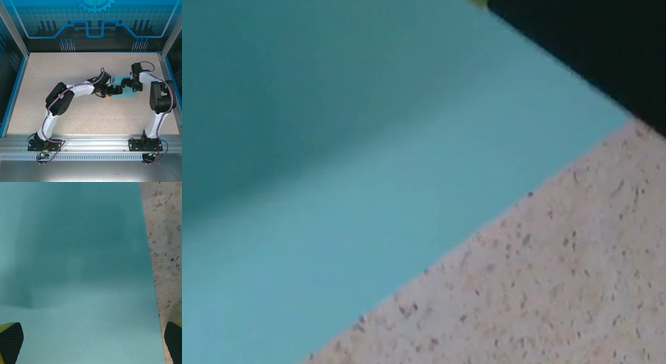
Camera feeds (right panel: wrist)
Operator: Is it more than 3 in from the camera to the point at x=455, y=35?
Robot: yes
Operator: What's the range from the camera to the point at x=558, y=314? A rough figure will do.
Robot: around 20 cm
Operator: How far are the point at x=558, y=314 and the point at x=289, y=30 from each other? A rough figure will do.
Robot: around 12 cm
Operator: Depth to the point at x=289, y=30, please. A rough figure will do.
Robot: around 12 cm
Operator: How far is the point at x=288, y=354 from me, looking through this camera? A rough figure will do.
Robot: around 12 cm
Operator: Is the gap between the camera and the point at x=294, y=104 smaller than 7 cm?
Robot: no
